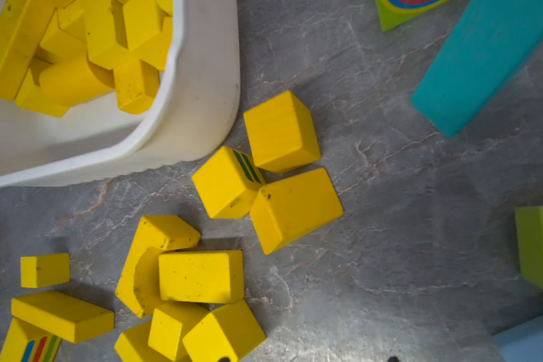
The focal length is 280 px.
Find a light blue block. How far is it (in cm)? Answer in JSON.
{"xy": [513, 13], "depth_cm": 10.2}
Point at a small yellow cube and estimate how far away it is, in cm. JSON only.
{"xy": [227, 333], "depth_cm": 15.6}
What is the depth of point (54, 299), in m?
0.24
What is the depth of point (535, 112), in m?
0.13
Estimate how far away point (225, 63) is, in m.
0.16
